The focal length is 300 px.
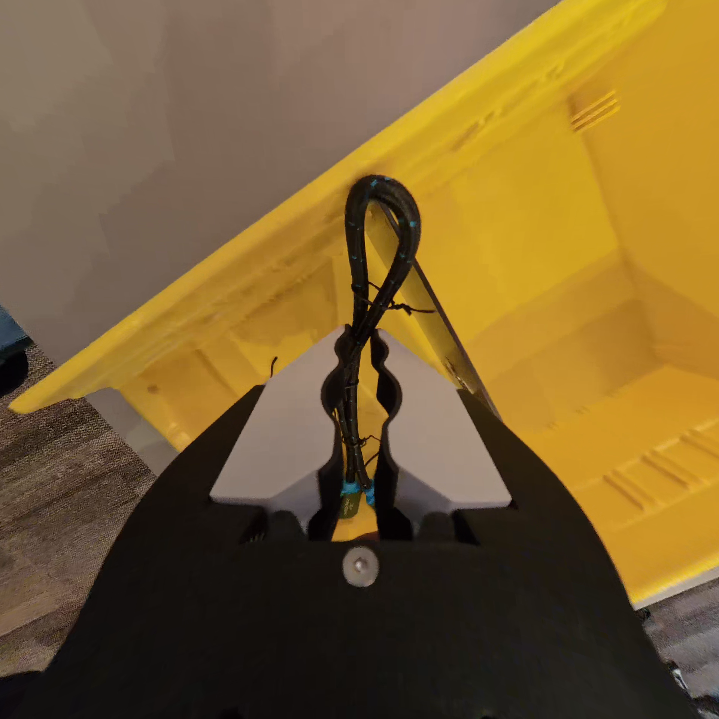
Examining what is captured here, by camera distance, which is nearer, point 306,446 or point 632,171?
point 306,446

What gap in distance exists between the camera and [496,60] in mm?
76

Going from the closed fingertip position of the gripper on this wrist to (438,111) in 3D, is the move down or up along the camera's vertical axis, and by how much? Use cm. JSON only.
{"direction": "up", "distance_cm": 5.0}

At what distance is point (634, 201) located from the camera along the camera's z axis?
6.58 inches

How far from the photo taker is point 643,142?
147 mm

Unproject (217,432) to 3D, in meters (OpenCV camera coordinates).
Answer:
(-0.037, 0.019, 0.079)

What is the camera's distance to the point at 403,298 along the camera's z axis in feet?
0.62

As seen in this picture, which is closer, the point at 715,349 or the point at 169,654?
the point at 169,654

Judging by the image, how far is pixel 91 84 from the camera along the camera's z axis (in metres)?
0.15

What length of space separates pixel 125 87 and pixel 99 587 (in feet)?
0.72

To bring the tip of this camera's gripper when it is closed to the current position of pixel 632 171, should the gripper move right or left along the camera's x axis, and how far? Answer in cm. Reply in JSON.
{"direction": "right", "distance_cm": 14.4}

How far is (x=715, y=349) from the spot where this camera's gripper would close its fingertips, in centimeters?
20.5

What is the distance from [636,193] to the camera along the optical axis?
0.538 feet

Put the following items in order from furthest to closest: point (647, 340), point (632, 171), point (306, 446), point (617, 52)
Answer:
point (647, 340) > point (632, 171) > point (617, 52) > point (306, 446)

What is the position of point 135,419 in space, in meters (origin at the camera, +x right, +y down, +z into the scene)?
(-0.152, 0.041, 0.205)

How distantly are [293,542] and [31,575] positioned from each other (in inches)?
70.00

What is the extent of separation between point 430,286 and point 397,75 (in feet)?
0.36

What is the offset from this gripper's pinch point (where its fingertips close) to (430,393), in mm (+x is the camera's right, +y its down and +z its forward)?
(21, 25, -60)

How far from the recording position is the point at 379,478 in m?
0.08

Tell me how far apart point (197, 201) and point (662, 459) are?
298 millimetres

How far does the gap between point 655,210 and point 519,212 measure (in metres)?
0.07

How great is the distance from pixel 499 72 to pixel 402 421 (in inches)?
3.71

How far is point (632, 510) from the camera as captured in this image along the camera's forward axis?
157 millimetres

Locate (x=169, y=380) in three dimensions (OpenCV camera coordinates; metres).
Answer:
(-0.103, 0.011, 0.163)

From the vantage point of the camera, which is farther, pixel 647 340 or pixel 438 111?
pixel 647 340

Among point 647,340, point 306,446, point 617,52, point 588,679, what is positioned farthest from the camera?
point 647,340

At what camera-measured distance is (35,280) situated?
0.584 feet
